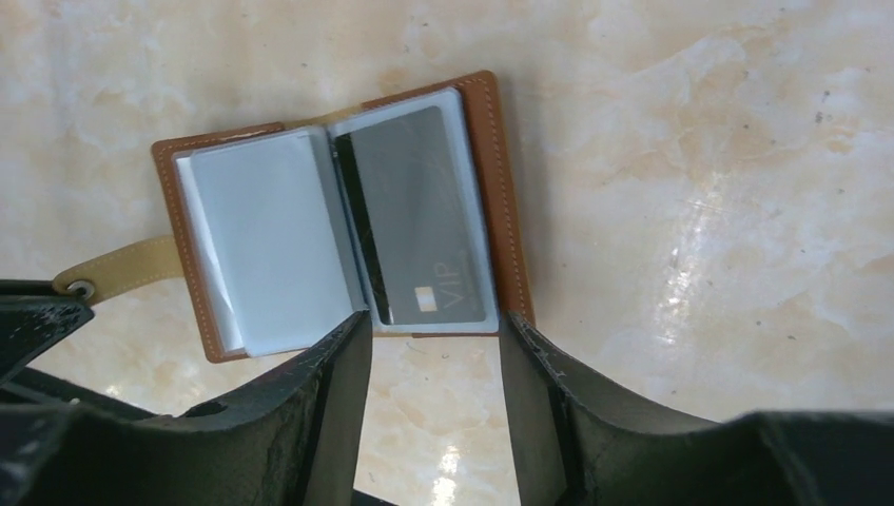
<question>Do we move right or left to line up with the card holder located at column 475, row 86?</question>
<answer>right</answer>
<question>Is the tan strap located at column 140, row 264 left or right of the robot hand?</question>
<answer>left</answer>
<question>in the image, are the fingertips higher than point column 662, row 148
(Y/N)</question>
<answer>N</answer>
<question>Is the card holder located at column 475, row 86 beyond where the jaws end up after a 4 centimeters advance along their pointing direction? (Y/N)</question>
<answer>Y</answer>
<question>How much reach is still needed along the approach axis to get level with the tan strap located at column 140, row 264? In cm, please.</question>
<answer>6.1 centimeters</answer>
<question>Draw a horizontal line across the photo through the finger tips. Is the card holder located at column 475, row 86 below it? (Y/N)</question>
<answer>N</answer>
